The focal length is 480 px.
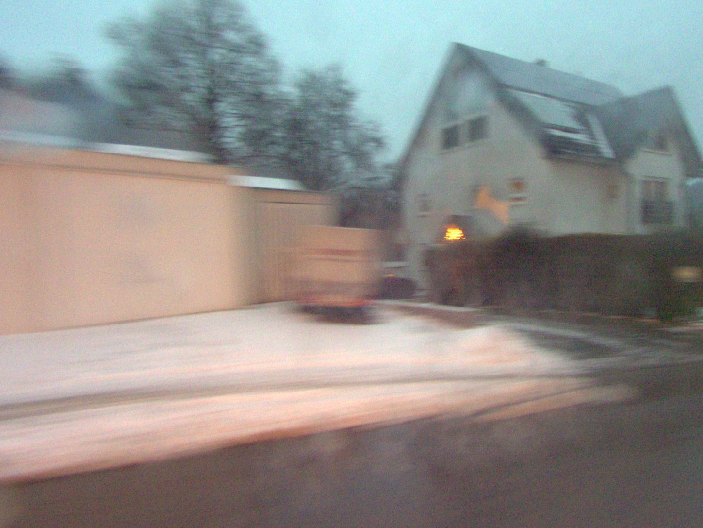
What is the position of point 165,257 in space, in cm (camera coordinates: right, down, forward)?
(-290, -10, 784)

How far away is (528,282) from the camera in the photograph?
12322 millimetres

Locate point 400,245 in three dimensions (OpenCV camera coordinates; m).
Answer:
(3.23, -1.16, 31.06)

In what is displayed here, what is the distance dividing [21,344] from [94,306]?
1.05m

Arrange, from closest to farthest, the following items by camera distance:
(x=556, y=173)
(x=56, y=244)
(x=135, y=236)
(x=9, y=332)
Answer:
(x=9, y=332) → (x=56, y=244) → (x=135, y=236) → (x=556, y=173)

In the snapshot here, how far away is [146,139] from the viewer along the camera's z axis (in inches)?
305

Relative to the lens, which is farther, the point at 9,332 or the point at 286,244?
the point at 286,244

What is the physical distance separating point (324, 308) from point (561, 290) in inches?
266

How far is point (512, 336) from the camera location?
6569 mm

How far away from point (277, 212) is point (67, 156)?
158 inches

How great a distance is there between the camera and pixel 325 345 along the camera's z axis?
669 centimetres

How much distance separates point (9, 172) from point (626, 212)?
19.4m

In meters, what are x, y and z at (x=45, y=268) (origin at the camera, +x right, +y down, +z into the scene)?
(-4.06, 0.06, 6.79)

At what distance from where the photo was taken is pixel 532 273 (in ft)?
40.0

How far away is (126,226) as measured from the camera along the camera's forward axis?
24.4 ft

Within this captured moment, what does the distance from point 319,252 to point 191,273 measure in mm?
2115

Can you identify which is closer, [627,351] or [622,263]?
[627,351]

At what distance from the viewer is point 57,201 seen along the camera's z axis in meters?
6.88

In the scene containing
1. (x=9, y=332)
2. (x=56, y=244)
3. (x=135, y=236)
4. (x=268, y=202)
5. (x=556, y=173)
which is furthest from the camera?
(x=556, y=173)

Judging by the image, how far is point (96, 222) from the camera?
284 inches

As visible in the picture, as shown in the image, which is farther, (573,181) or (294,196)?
(573,181)

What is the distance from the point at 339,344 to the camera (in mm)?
6848

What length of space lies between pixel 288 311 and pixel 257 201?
8.86 ft
